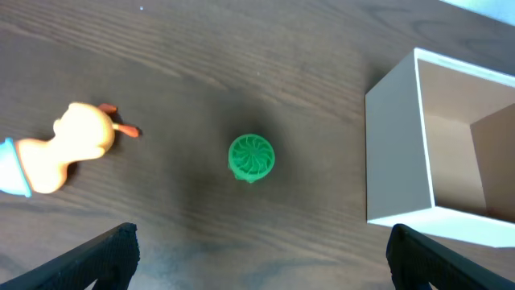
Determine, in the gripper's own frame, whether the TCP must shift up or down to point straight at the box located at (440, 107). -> Down.
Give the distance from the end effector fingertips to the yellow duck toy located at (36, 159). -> 9.4 inches.
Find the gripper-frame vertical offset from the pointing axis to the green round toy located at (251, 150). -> 2.4 inches down.
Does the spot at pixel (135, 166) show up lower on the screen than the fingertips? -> No.
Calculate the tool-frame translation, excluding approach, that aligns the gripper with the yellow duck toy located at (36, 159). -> 7.8 inches left, 1.6 inches down.
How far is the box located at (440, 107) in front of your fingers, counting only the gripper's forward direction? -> 11.5 inches.
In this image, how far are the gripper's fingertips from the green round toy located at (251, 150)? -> 7.7 inches.
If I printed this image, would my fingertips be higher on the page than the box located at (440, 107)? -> No.
